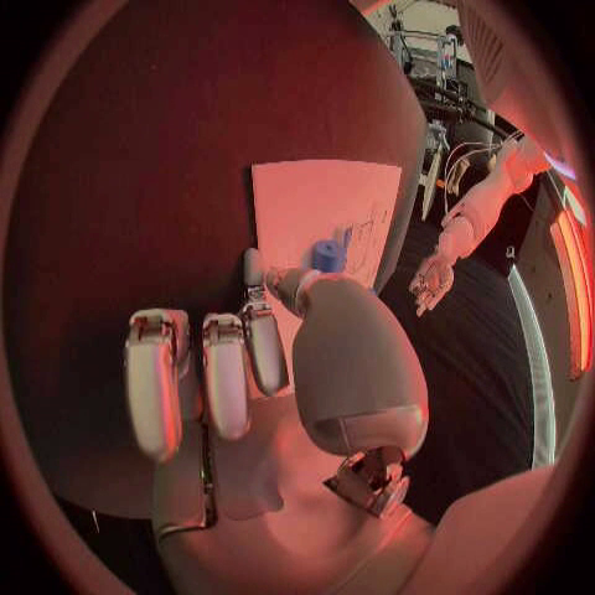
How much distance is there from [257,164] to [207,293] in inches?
3.23

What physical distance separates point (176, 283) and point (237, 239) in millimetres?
49

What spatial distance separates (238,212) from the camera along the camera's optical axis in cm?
10.7

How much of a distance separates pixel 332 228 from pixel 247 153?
0.397ft

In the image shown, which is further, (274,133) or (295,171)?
(295,171)

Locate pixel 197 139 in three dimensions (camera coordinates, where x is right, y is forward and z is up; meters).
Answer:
(-0.052, 0.067, 0.069)

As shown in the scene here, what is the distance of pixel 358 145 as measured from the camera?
16.3 cm

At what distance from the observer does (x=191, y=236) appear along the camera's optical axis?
3.55 inches

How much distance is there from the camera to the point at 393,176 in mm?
250

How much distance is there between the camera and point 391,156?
0.772 feet

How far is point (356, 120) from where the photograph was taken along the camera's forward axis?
0.477 ft

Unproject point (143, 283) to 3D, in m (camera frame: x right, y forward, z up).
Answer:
(-0.089, 0.076, 0.007)

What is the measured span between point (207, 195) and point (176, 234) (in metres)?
0.027

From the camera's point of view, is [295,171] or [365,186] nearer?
[295,171]

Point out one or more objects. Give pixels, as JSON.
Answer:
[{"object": "blue cylinder", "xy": [327, 254]}]

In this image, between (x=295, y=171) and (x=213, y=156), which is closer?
(x=213, y=156)

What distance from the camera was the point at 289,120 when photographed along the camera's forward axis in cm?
9.8

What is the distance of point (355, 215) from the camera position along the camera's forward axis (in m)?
0.207
